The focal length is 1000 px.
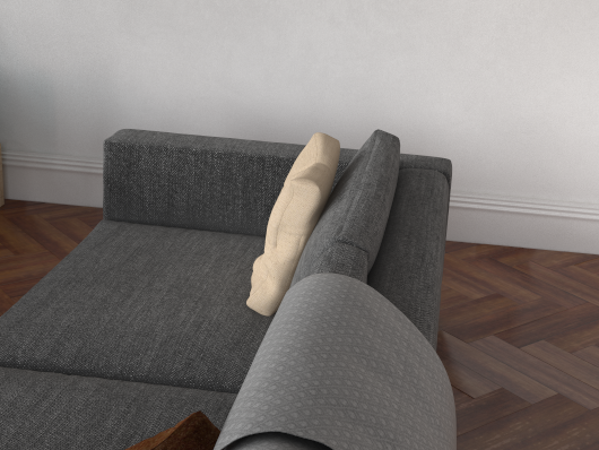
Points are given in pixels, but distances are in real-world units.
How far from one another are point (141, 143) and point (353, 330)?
6.17 feet

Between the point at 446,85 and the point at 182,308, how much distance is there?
2011 mm

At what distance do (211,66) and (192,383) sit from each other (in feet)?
7.53

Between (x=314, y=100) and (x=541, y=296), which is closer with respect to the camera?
(x=541, y=296)

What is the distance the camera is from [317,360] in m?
1.77

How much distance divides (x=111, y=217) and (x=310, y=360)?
2083mm

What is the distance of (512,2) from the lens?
4.28m

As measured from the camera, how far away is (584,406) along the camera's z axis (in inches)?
127

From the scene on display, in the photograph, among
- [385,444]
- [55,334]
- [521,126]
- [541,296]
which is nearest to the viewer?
[385,444]

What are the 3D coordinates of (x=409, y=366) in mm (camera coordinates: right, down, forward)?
(218, 281, 1976)

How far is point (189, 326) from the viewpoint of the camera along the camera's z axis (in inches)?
111

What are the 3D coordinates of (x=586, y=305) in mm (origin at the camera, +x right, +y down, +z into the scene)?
(1165, 330, 3997)

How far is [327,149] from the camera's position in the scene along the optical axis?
3.05m

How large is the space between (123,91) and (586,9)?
2.12 metres

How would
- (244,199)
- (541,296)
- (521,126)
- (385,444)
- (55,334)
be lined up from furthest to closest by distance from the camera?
1. (521,126)
2. (541,296)
3. (244,199)
4. (55,334)
5. (385,444)

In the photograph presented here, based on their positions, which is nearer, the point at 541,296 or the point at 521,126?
the point at 541,296

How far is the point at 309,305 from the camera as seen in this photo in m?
1.97

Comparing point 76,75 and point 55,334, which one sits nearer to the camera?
point 55,334

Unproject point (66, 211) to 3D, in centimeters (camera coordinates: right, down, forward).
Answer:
(-108, -6, 481)

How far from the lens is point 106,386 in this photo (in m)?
2.51

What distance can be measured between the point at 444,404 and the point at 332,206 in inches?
34.3

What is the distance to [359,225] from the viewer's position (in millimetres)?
2505

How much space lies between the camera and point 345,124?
15.0 feet
